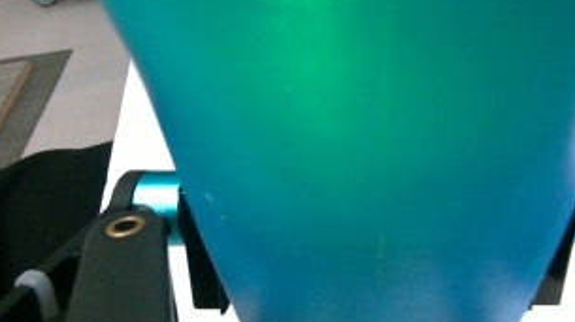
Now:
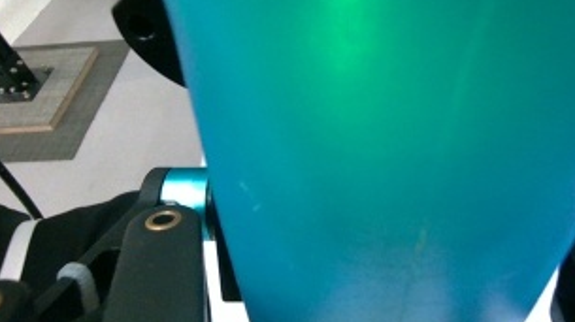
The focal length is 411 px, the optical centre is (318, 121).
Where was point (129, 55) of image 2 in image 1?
[67, 66]
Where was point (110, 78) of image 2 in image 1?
[47, 91]
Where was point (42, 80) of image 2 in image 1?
out of view
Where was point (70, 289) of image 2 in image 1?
on the gripper
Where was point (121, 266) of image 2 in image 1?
on the gripper
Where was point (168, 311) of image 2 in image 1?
on the gripper
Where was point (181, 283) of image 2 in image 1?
on the gripper
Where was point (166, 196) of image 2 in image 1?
on the gripper
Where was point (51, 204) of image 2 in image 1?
out of view
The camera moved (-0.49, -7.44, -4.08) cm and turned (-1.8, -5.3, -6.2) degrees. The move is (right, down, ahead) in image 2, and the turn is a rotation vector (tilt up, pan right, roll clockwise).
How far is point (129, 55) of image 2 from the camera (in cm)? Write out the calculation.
Match in image 1: (67, 66)
Lens distortion: small
With the camera's turn undone = (67, 66) rotated by (1.8, 5.3, 6.2) degrees = (123, 32)
Disparity in y = 32 − 55 = -23 px
Pixels from centre = 32 − 121 = -89 px
Depth = (focal length × move down − pixels from centre × move ahead) / disparity = (411 × (-7.44) − (-89) × (-4.08)) / (-23) = (-3057.84 − 363.12) / (-23) = -3420.96 / (-23) = 148.7 cm
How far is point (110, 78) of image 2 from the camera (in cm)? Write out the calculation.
Match in image 1: (47, 91)
Lens distortion: small
With the camera's turn undone = (47, 91) rotated by (1.8, 5.3, 6.2) degrees = (103, 54)
Disparity in y = 54 − 78 = -24 px
Pixels from centre = 54 − 121 = -67 px
Depth = (focal length × move down − pixels from centre × move ahead) / disparity = (411 × (-7.44) − (-67) × (-4.08)) / (-24) = (-3057.84 − 273.36) / (-24) = -3331.2 / (-24) = 138.8 cm
